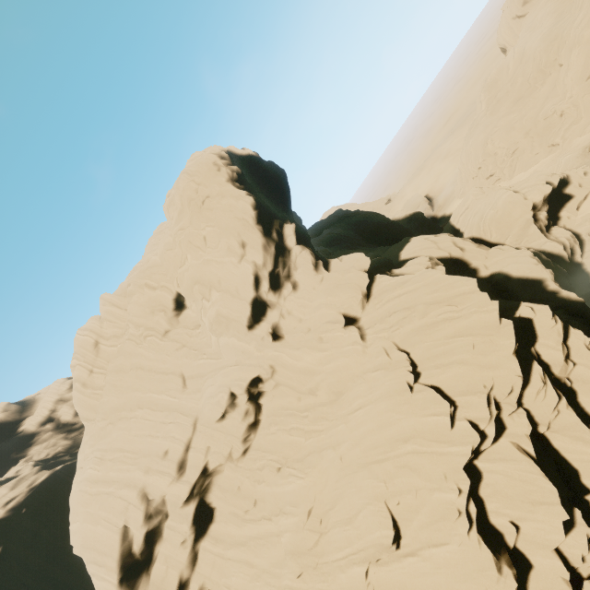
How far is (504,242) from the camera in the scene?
36.7 meters

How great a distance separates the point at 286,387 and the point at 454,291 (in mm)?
14739

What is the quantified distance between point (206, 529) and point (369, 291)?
81.6ft

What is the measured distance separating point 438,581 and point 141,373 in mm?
28165

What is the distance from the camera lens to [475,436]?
612 inches

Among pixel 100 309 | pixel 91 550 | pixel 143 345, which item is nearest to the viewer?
pixel 91 550

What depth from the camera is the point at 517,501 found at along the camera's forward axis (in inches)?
584

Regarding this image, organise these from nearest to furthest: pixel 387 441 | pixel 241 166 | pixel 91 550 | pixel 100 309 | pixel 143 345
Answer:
pixel 387 441
pixel 91 550
pixel 143 345
pixel 241 166
pixel 100 309

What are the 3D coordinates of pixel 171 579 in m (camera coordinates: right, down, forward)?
(-10.26, 23.54, 24.42)

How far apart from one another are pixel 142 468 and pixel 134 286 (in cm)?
1723

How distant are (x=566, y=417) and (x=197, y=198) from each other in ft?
98.1

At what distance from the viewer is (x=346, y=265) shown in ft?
85.6

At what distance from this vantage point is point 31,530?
50188 mm

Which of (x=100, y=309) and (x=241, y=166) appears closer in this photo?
(x=241, y=166)

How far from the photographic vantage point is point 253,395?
81.9 ft

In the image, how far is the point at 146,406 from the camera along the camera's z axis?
2789 centimetres

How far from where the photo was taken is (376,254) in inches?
1259

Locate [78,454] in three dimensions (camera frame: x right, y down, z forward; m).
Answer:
(-23.63, 17.49, 32.25)

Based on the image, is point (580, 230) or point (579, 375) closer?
point (579, 375)

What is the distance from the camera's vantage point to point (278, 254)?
84.9 ft

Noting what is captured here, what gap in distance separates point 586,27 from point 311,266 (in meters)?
57.8

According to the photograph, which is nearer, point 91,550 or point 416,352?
point 416,352

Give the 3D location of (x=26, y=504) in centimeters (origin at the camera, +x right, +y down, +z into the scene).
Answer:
(-4706, 3672, 5166)
